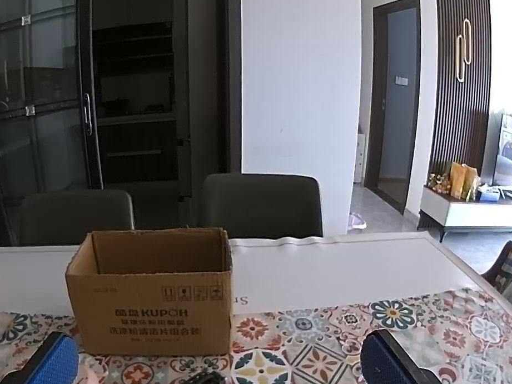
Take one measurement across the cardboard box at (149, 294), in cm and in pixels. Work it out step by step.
Physical size ~ 20.6 cm
Edges: (147, 230), (151, 356)
Size in pixels = sqrt((151 - 147)**2 + (356 - 230)**2) = 126 px
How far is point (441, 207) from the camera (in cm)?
229.6
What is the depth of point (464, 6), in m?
1.802
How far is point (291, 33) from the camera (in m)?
1.370
